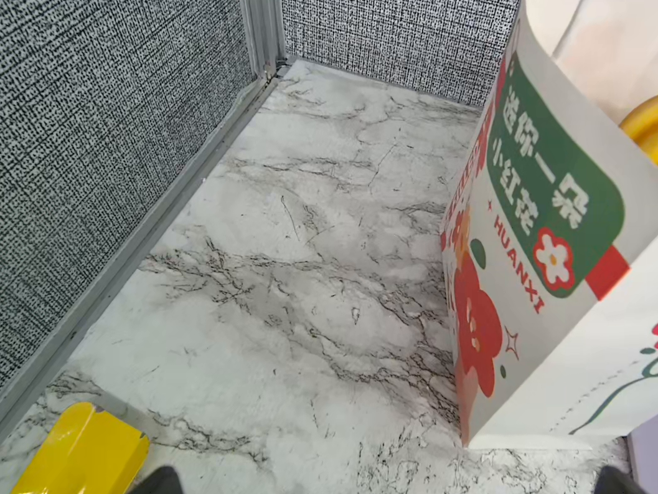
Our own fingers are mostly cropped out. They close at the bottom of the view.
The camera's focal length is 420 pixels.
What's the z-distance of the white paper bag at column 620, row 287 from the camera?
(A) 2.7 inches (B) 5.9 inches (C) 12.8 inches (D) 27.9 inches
(B)
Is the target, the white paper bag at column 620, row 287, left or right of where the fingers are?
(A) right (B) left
(A)
